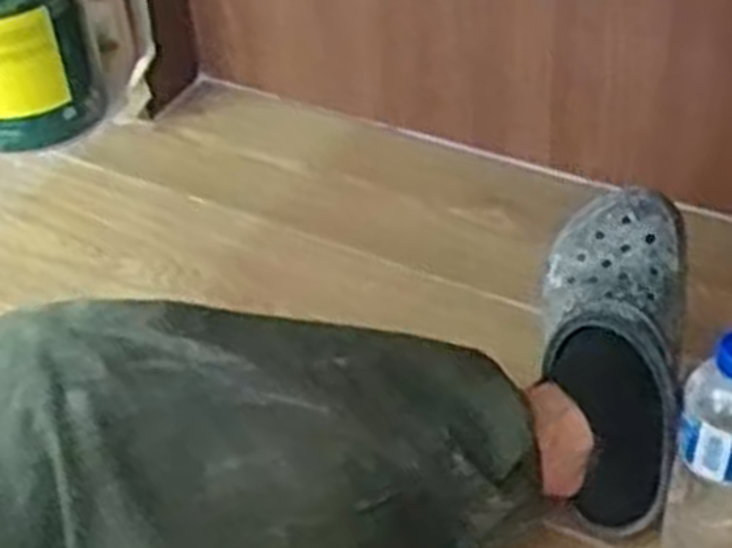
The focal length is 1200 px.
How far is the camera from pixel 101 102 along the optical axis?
1.228 meters

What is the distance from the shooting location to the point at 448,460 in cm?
70.1

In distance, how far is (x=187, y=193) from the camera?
45.56 inches

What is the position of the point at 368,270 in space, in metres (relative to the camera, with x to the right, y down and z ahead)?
(0.002, -0.003, 1.084)

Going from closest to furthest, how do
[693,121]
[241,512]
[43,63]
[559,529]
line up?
[241,512] < [559,529] < [693,121] < [43,63]

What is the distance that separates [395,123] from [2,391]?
0.722m

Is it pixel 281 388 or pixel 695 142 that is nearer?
pixel 281 388

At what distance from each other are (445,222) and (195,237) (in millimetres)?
235

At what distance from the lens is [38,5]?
1.118 metres

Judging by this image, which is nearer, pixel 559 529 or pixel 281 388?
pixel 281 388

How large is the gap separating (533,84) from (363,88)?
0.183 meters

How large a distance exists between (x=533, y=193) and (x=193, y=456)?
0.598 metres

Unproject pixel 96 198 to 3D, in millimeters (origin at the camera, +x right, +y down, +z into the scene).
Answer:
(-266, -75, 1180)

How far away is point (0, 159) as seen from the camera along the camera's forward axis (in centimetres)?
121.6

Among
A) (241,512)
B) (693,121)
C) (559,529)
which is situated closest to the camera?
(241,512)

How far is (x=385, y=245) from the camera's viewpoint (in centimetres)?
109.3

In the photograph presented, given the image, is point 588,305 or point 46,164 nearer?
point 588,305

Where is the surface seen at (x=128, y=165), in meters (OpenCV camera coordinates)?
(-0.243, -0.111, 1.218)

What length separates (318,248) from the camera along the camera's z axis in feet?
3.633

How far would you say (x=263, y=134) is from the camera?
1.201 meters

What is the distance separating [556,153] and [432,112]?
130 millimetres

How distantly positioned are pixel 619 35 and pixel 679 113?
9.5 cm

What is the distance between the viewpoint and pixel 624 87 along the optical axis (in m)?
1.071
